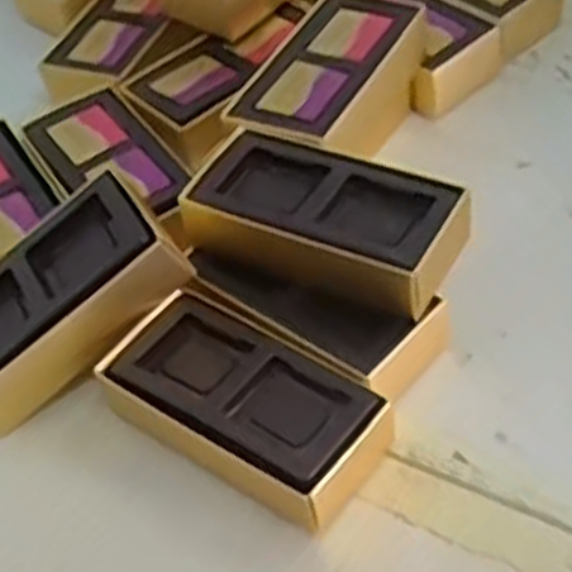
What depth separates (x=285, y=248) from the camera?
0.427 metres

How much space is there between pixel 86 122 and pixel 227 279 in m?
0.149

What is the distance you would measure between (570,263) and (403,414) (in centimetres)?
11.7

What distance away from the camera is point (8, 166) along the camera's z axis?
52.8 cm

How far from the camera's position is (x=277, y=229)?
424mm

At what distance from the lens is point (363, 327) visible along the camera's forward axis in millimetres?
430

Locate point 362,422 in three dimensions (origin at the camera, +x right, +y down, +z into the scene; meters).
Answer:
(0.030, 0.053, 0.388)

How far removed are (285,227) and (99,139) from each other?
0.151 meters

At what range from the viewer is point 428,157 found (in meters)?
0.538

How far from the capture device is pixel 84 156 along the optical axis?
0.525m

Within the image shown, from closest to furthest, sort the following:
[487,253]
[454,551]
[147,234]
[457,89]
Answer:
1. [454,551]
2. [147,234]
3. [487,253]
4. [457,89]

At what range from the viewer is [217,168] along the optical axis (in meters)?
0.456

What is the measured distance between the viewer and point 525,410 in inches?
16.41

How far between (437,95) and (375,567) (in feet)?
0.889

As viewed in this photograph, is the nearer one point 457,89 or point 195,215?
point 195,215

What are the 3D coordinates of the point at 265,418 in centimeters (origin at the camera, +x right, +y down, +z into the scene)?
(-0.8, 5.2, 39.6)

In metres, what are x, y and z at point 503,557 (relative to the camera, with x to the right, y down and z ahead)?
(0.083, 0.104, 0.373)

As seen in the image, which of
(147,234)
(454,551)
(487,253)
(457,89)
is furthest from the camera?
(457,89)

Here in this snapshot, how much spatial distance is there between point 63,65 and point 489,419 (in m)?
0.317

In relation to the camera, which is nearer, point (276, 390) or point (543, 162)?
point (276, 390)

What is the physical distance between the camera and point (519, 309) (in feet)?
1.484

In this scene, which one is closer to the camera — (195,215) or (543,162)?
(195,215)

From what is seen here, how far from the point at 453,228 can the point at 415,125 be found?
0.133m
